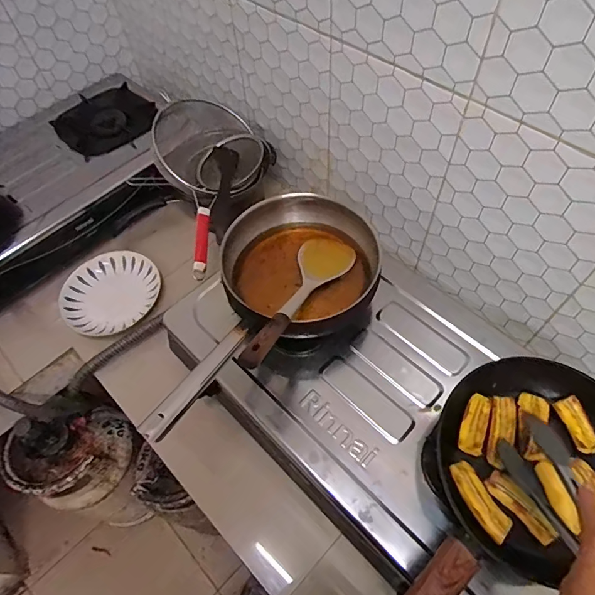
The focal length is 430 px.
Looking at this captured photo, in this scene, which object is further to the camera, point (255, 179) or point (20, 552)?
point (20, 552)

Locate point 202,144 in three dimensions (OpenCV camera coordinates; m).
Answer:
(-0.222, -0.358, 0.998)

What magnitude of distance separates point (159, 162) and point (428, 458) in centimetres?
71.7

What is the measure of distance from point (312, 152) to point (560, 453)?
0.71 m

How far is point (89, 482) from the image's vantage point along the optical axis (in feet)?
3.31

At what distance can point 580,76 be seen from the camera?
464 mm

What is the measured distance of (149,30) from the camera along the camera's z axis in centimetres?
121.8

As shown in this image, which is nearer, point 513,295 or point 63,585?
point 513,295

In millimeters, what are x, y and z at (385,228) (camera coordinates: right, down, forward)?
(183, -145, 898)

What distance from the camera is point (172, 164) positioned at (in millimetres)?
998

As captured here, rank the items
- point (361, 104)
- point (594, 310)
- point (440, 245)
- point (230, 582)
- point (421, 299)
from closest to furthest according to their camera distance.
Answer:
point (594, 310) → point (361, 104) → point (440, 245) → point (421, 299) → point (230, 582)

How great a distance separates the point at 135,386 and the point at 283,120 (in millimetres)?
648

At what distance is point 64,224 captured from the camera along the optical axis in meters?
0.92

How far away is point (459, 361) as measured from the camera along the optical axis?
67.8 cm

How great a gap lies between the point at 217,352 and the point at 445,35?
0.50m

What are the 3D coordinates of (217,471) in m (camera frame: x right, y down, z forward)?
(-0.159, 0.344, 0.849)

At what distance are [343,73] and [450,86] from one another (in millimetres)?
202

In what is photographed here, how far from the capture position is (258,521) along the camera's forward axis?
33.18 inches

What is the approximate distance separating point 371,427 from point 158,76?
1.19 meters

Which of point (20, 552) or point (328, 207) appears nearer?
point (328, 207)

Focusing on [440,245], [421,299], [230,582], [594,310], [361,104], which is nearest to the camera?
[594,310]

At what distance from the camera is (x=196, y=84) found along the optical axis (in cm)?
111.2

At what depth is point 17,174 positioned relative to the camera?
38.96 inches
